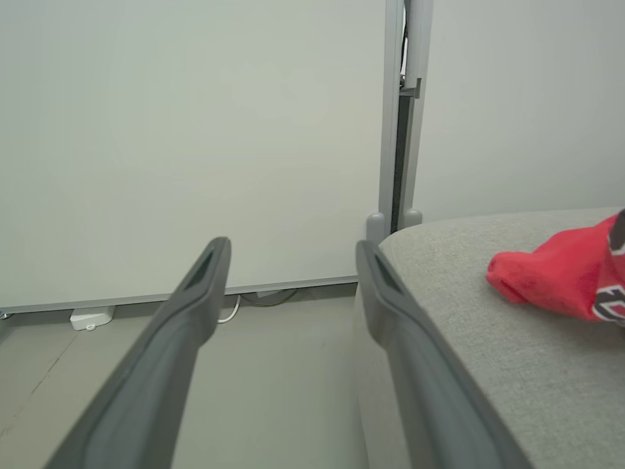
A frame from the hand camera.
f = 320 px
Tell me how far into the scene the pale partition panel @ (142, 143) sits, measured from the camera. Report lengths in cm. Approximately 57.7 centimetres.
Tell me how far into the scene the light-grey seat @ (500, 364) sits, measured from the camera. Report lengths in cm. Approximately 22.4 centimetres.
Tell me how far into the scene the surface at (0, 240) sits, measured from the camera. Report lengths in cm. Approximately 64.1 centimetres.
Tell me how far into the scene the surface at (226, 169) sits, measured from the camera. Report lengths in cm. Approximately 61.5 centimetres.
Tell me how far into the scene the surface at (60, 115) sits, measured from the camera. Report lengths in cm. Approximately 53.9 centimetres.
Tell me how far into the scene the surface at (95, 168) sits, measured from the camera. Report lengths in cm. Approximately 58.9 centimetres.
